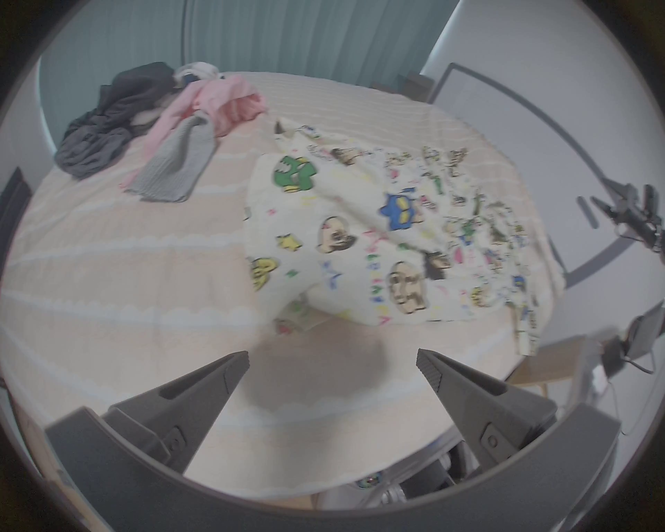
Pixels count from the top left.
1. From the camera's point of view, is point (223, 334) or point (297, 183) farther away? Return JSON.
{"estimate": "point (297, 183)"}
2. Need to know the nearer one: point (417, 314) or point (238, 336). Return JSON.
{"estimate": "point (238, 336)"}
3. I want to know how far point (399, 290) is from the camera. Answer in mm. Return JSON.
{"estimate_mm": 165}
4. closest to cam between point (464, 299) and point (376, 159)? Return JSON.
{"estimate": "point (464, 299)"}
5. Find the distance between point (376, 159) and point (297, 183). Answer in mm. Return JSON.
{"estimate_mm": 191}
6. Point (464, 299) to point (399, 290), how far? Answer in mm. Return JSON.
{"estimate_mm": 103}
